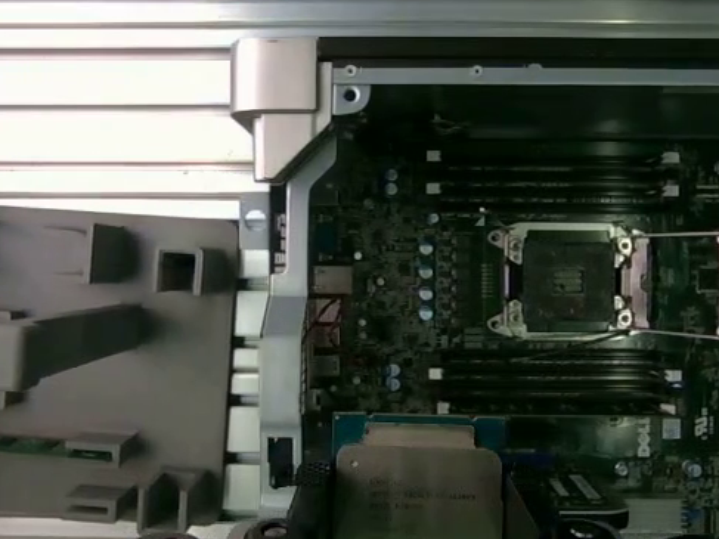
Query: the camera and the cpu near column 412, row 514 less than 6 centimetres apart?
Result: No
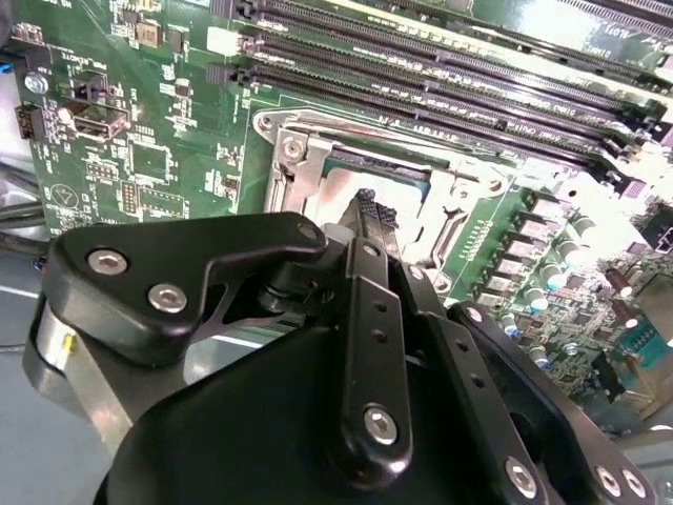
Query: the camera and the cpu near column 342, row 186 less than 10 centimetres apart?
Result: No
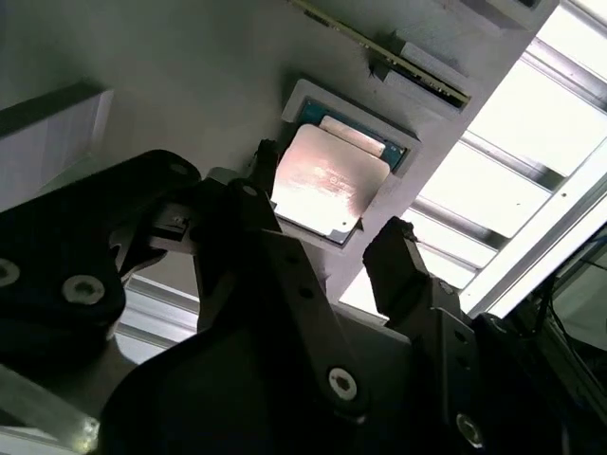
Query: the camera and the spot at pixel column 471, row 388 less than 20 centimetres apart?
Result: Yes
